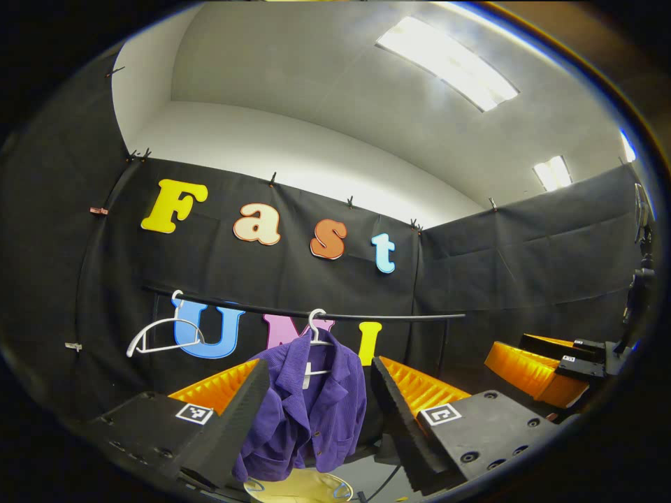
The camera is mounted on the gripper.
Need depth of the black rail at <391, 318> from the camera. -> 504 millimeters
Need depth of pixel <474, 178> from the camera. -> 2336 millimeters
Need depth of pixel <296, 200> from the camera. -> 1194 millimeters
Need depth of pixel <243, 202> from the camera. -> 1047 millimeters
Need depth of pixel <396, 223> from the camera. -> 1471 millimeters
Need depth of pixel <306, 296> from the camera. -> 1010 millimeters
